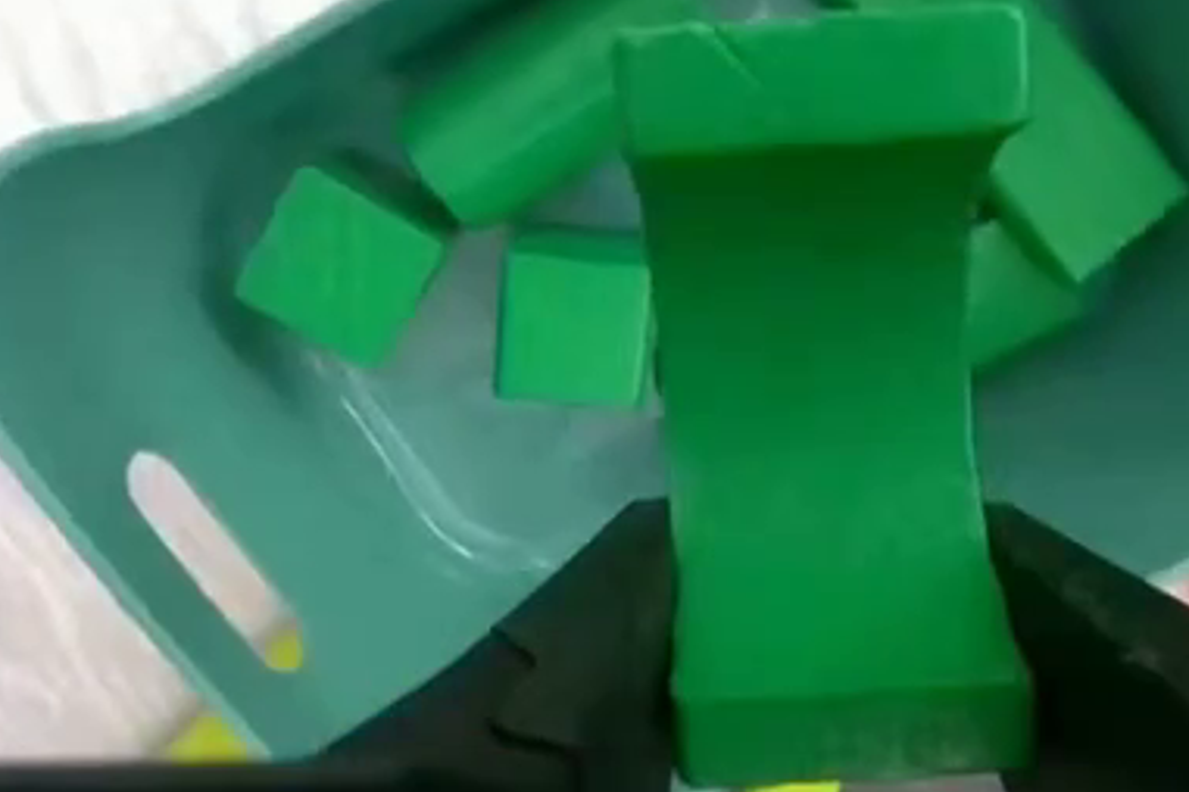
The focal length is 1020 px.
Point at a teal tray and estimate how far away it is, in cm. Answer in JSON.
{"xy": [60, 316], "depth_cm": 15.7}
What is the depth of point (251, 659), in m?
0.174
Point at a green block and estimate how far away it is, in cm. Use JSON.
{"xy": [828, 381], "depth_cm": 8.9}
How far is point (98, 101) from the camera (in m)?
0.214
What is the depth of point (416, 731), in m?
0.061
